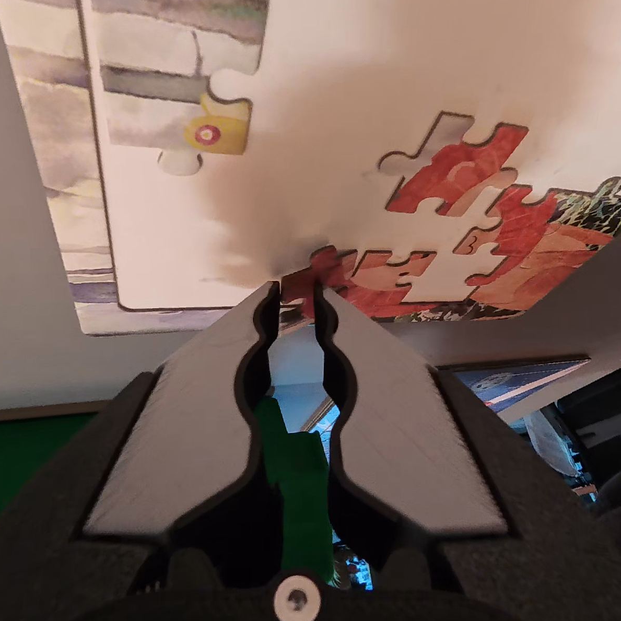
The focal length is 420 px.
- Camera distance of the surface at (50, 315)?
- 14.5 centimeters
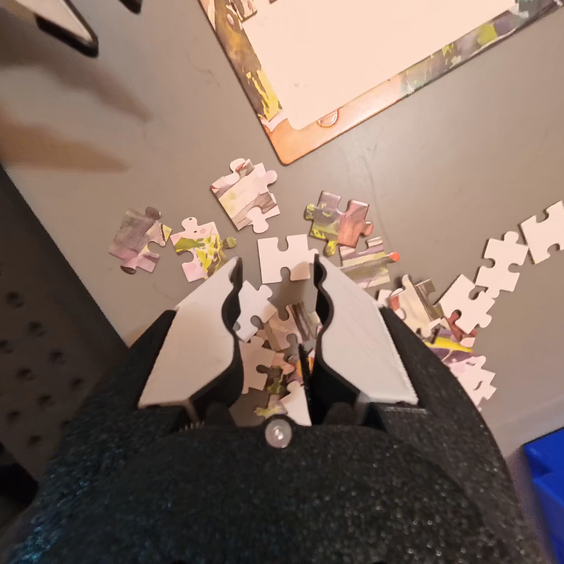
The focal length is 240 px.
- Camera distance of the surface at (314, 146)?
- 15.5 centimeters
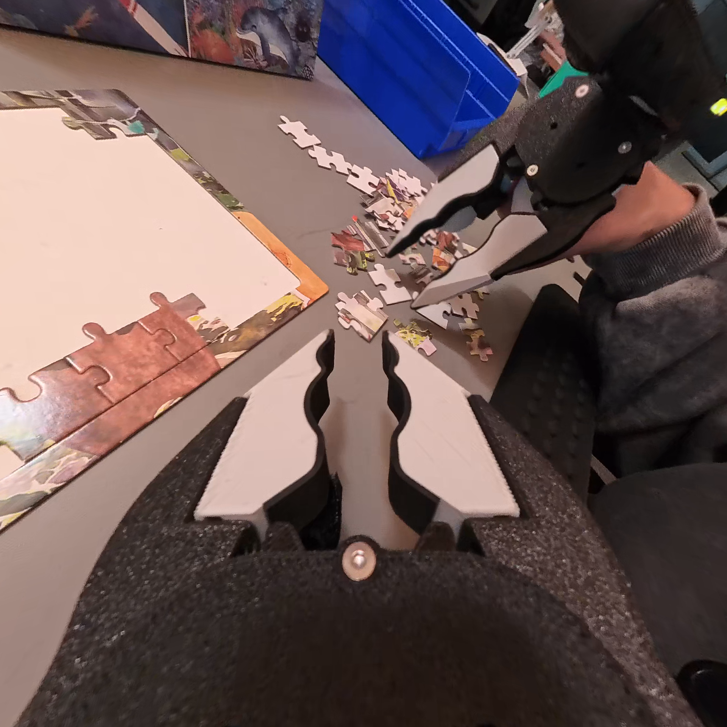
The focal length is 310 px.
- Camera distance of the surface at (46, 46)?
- 21.5 centimeters
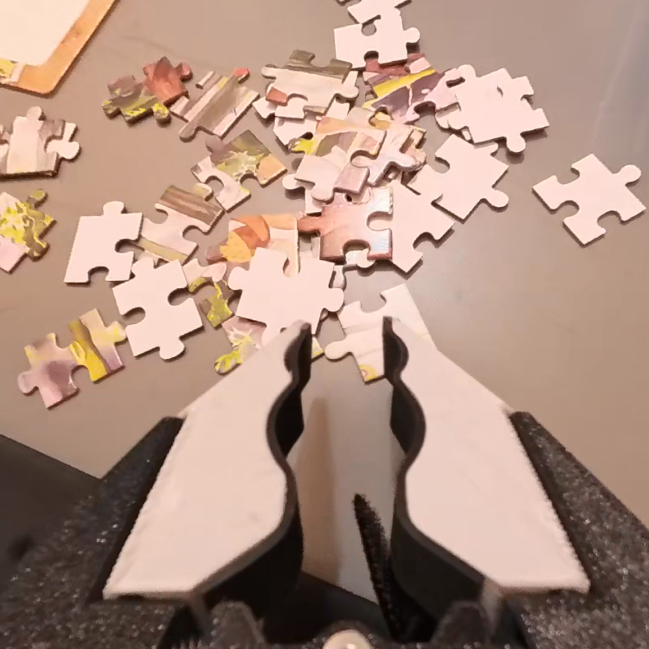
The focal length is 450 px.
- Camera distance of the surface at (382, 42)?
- 24.1 centimeters
